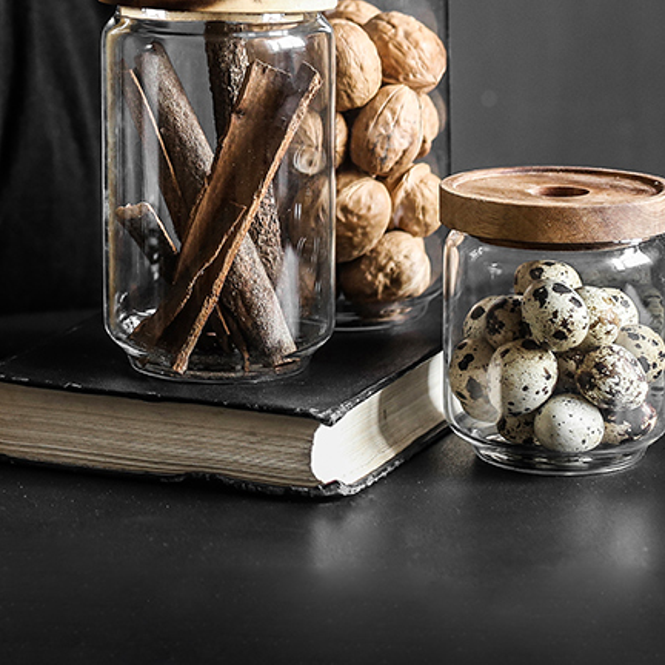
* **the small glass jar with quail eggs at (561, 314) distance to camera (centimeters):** 105.4
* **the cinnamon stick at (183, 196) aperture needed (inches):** 0.7
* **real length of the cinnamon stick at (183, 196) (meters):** 0.140
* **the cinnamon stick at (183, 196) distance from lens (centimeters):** 110.2
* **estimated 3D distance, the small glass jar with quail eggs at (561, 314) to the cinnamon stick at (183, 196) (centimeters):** 16.4
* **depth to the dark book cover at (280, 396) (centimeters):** 107.3
